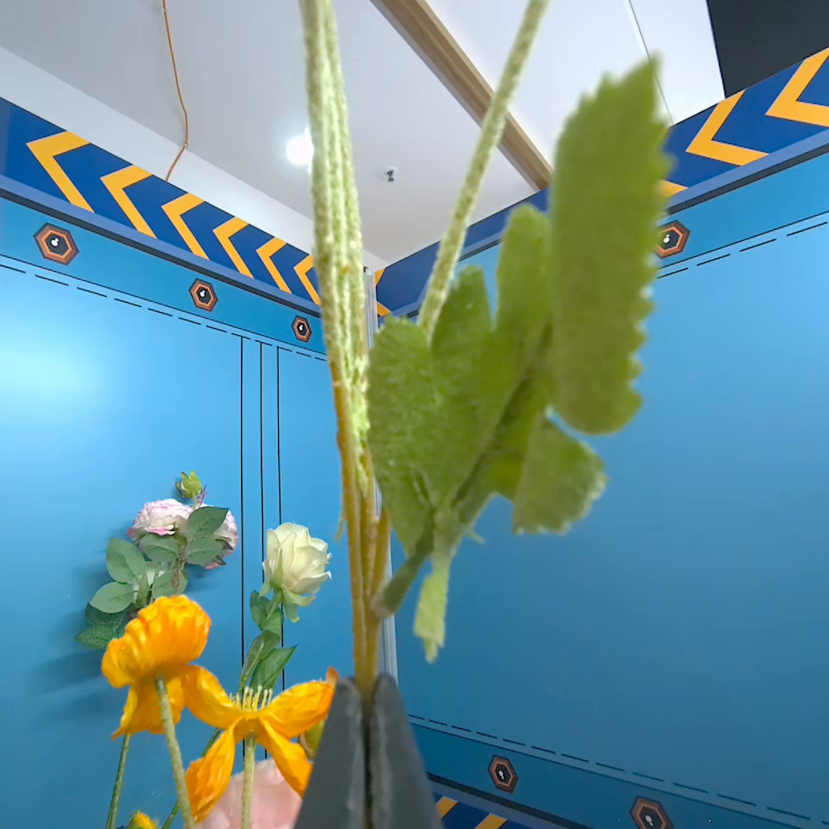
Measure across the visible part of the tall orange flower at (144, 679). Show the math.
Actual size: about 5.8 cm
Edge pixels: (125, 734), (174, 596)
Size in the image = sqrt((174 - 125)^2 + (734 - 596)^2) = 146 px
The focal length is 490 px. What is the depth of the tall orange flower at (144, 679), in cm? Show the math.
Distance = focal length * actual size / size in the image = 490 * 5.8 / 146 = 19.5 cm
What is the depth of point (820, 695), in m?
0.511
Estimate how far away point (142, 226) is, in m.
0.676
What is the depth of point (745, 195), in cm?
59.5
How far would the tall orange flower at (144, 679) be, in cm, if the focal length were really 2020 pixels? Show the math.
Distance = focal length * actual size / size in the image = 2020 * 5.8 / 146 = 80.2 cm
